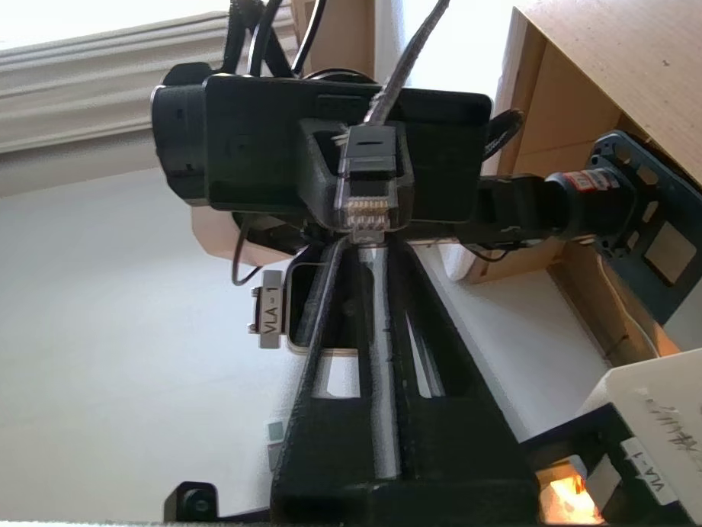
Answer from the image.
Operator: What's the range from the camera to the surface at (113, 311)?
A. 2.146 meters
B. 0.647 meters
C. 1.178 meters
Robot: A.
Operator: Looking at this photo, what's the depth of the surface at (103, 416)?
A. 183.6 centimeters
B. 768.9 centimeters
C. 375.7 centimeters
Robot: A.
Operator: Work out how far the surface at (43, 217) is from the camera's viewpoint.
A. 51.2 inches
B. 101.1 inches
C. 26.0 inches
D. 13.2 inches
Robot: B.
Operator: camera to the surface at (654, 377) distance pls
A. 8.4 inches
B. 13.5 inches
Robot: B.
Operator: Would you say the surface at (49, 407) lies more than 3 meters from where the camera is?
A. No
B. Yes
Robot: A.
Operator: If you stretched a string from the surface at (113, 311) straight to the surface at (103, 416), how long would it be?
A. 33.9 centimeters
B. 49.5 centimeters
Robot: B.
